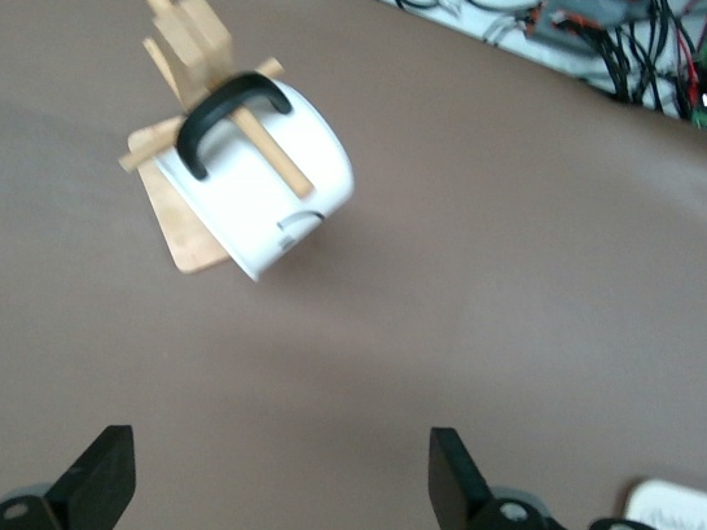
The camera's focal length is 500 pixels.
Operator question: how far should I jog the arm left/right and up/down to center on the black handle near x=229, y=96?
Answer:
Correction is 30 mm to the left and 136 mm up.
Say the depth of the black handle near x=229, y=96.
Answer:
It's roughly 240 mm from the lens.
